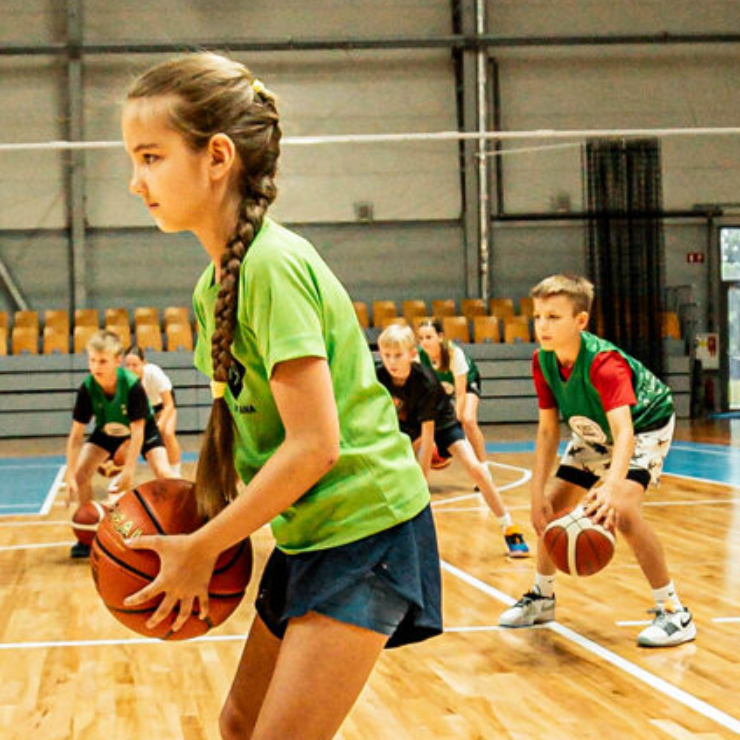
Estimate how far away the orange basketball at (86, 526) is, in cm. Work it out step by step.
Opposite edges: (95, 501), (77, 542)
Real span: about 23.2 cm
Span in the image = sqrt((95 - 77)^2 + (542 - 501)^2) = 45 px
Focal length: about 1320 px
Depth = focal length * real span / span in the image = 1320 * 23.2 / 45 = 680.5 cm
